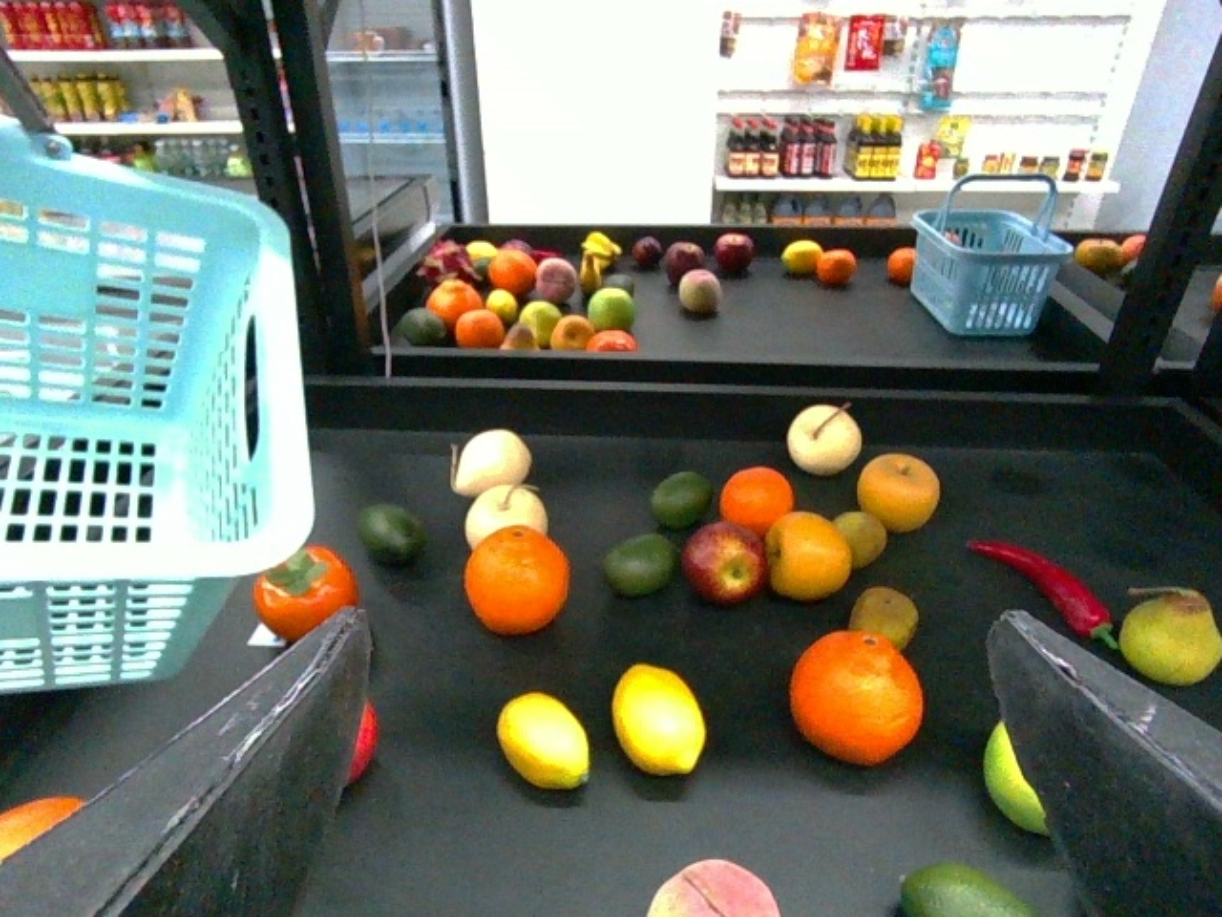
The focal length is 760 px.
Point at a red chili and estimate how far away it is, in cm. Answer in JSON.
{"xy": [1041, 583], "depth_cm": 76.8}
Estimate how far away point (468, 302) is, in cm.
144.0
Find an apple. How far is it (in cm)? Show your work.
Position in the image: (724, 562)
Edges: (682, 562), (766, 562)
Size in pixels = 766 - 682 = 84 px
Actual size ≈ 8.2 cm
Distance from the camera = focal length * actual size / size in pixels = 760 * 8.2 / 84 = 74.2 cm
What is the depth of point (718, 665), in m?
0.69
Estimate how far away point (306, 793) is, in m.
0.09
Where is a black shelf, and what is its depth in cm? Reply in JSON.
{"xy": [422, 652], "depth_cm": 71.1}
